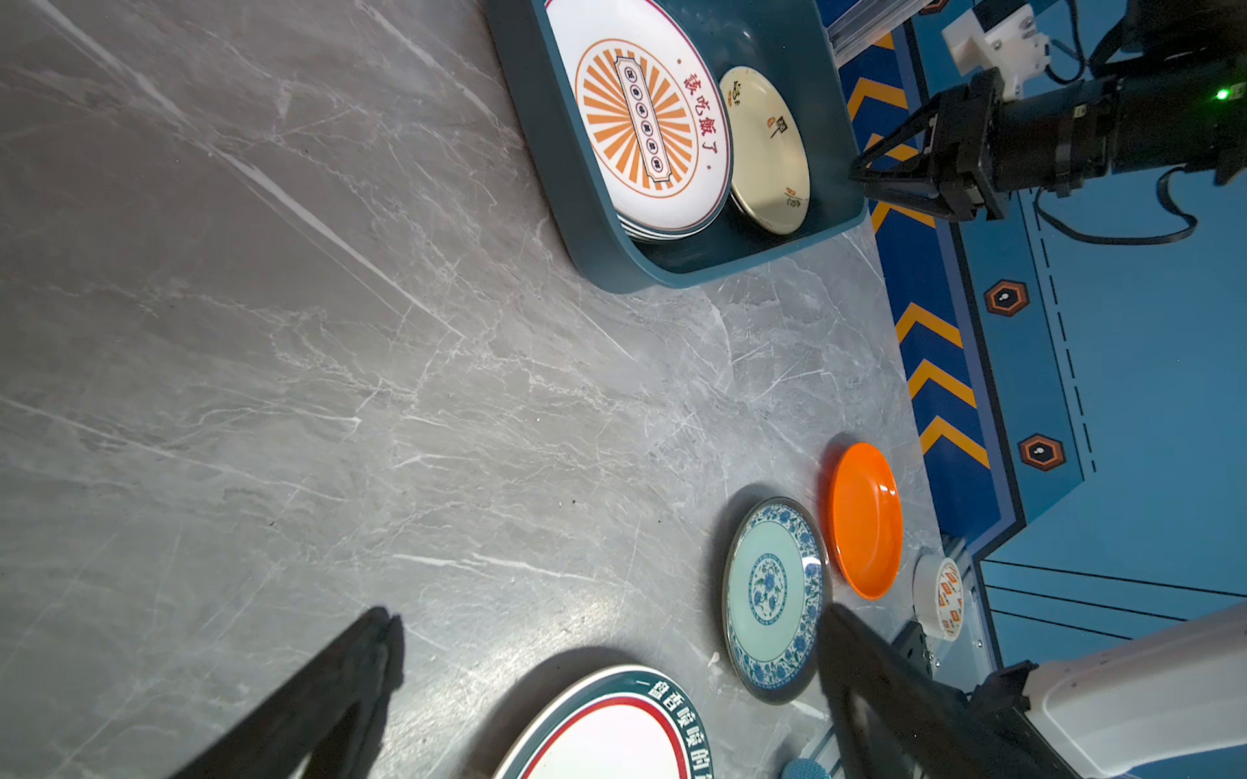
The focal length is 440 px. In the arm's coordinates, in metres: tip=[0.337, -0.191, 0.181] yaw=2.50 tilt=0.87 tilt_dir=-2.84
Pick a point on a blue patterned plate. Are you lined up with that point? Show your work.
Blue patterned plate: pixel (777, 588)
Spot straight below the gripper: (418, 542)
Error right in the image ≈ 0.305 m
Error up in the image ≈ -0.061 m
Image right, in the arm's axes = (cos(yaw), sin(yaw)) = (cos(2.50), sin(2.50)) = (-0.801, 0.598)
Image up, in the arm's axes = (-sin(yaw), cos(yaw)) = (-0.598, -0.801)
Move = error right × image right + error up × image up = 0.305 × (-0.801, 0.598) + (-0.061) × (-0.598, -0.801) = (-0.208, 0.231) m
Goal = tip + move = (0.337, -0.191) + (-0.208, 0.231) = (0.129, 0.040) m
Distance to move = √((-0.208)² + 0.231²) = 0.311 m
Lined up (within 0.02 m)? 0.311 ≥ 0.02, so no
